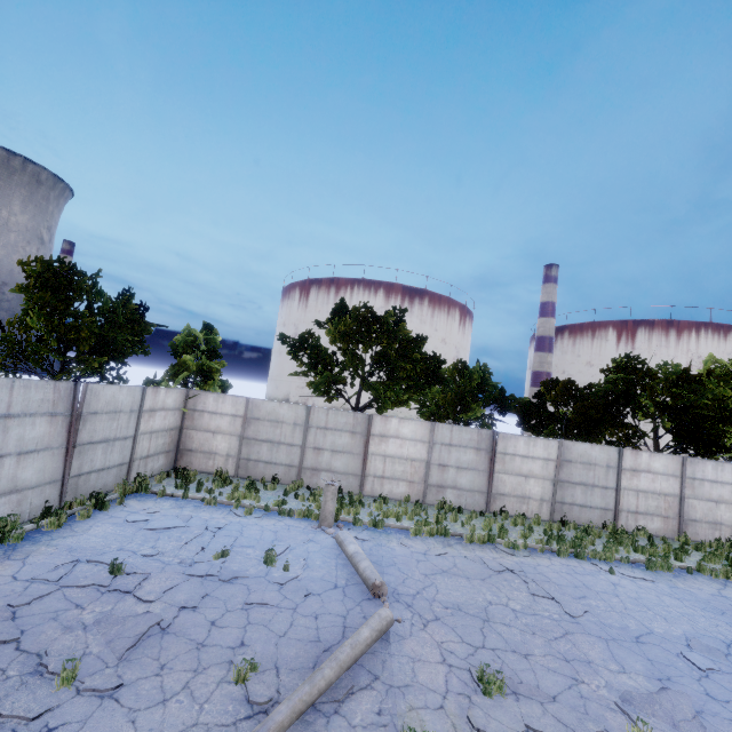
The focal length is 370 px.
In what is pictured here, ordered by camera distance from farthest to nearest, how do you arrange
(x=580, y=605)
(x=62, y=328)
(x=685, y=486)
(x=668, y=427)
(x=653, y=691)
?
(x=668, y=427)
(x=685, y=486)
(x=62, y=328)
(x=580, y=605)
(x=653, y=691)

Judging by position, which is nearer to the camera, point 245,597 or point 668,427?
point 245,597

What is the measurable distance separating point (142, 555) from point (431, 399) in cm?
1913

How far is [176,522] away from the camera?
10.9 meters

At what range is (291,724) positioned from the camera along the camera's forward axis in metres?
4.73

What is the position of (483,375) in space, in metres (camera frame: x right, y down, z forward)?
(7.27, 0.60, 22.69)

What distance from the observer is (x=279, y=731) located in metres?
4.55

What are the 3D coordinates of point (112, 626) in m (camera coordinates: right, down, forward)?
(-4.27, 4.39, 6.17)

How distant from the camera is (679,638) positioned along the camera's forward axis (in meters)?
8.28

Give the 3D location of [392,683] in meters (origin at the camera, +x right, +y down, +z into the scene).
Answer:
(0.43, 5.05, 5.82)

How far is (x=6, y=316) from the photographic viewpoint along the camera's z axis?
7262 cm

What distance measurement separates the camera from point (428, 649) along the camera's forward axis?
6.76 meters

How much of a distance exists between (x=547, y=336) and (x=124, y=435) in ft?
262

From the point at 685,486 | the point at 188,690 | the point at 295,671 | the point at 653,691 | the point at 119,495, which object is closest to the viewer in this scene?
the point at 188,690

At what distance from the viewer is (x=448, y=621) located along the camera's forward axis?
773 cm

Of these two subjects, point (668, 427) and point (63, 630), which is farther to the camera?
point (668, 427)

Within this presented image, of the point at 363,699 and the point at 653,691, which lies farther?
the point at 653,691

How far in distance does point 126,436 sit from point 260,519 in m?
5.84

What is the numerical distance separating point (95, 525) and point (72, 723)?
6.39m

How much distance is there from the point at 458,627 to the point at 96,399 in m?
11.9

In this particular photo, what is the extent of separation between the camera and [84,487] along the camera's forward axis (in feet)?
37.6

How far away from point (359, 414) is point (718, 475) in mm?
16653

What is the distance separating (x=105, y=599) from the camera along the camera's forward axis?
692 centimetres
